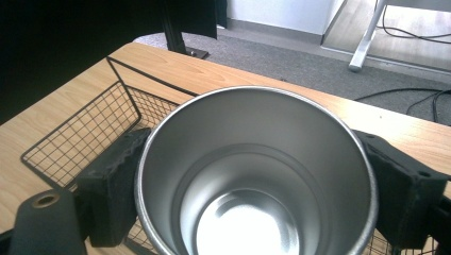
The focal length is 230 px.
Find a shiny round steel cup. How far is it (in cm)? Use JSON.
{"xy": [255, 183], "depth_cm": 11.4}
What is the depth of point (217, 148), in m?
0.101
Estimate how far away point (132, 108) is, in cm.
39.9
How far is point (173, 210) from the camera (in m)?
0.088
